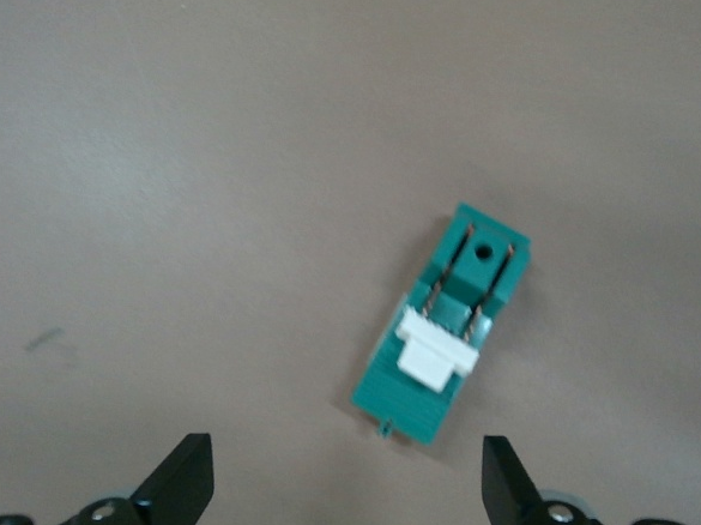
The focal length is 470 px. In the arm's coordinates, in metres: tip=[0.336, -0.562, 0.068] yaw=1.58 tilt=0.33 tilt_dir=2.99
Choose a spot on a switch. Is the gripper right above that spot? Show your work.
Switch: at (451, 341)
Going straight down, the gripper lands at: (349, 442)
Error right in the image: about 0.046 m
Error up in the image: about 0.047 m
Image right, in the arm's axes = (cos(yaw), sin(yaw)) = (cos(1.58), sin(1.58)) = (-0.009, 1.000)
Image up, in the arm's axes = (-sin(yaw), cos(yaw)) = (-1.000, -0.009)
Move = error right * image right + error up * image up = 0.046 * (-0.009, 1.000) + 0.047 * (-1.000, -0.009) = (-0.047, 0.046) m
Goal = tip + move = (0.336, -0.562) + (-0.047, 0.046) = (0.289, -0.516) m
Distance to move = sqrt((-0.047)^2 + 0.046^2) = 0.066 m
Lined up (within 0.02 m)? 0.066 >= 0.02, so no
